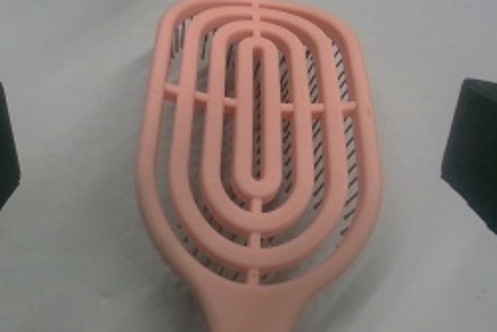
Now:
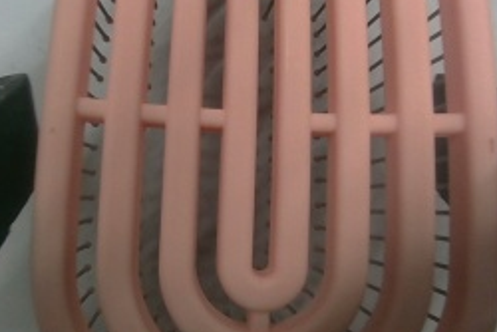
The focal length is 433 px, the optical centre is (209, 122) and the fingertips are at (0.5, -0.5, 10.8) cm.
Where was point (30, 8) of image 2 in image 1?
[112, 68]
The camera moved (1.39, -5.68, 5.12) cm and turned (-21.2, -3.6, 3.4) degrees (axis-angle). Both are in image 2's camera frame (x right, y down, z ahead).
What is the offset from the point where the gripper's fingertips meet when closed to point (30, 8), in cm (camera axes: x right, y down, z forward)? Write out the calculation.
In image 1: (112, 68)
Lens distortion: small
Corrected for the turn = (112, 68) rotated by (21.2, 3.6, -3.4) degrees = (122, -103)
Shift in y = -103 - 8 = -111 px
Pixels from centre = -103 - 122 = -225 px
Depth = (focal length * move down - pixels from centre * move ahead) / shift = (433 * (-5.68) - (-225) * 5.12) / (-111) = (-2459.44 - (-1152)) / (-111) = -1307.44 / (-111) = 11.8 cm
Right of the camera = (x - centre x) * depth / focal length = (30 - 209) * 11.8 / 433 = -4.9 cm
Down from the camera = (y - centre y) * depth / focal length = (8 - 122) * 11.8 / 433 = -3.1 cm
Offset = (right, down, depth) - fingertips = (-4.9, -3.1, 11.8) - (0.5, -0.5, 10.8) = (-5.4, -2.6, 1.0) cm
Would the fingertips close on that exact spot? no
